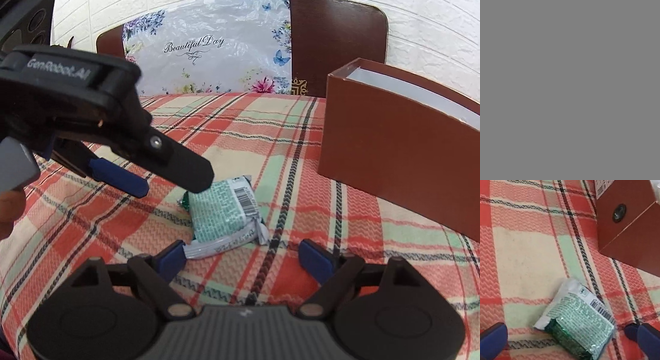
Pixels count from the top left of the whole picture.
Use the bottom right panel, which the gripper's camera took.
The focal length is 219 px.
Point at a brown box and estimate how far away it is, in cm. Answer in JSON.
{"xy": [659, 233], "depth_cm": 23.1}
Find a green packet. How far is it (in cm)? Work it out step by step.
Location: (577, 323)
Opposite edges: (551, 300), (608, 342)
Size in the image = √((608 - 551)² + (342 - 300)²) = 71 px
Physical size ≈ 6.1 cm
Depth = focal length × physical size / size in the image = 219 × 6.1 / 71 = 18.8 cm
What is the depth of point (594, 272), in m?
0.250
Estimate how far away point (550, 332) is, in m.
0.176
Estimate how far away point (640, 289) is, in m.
0.276
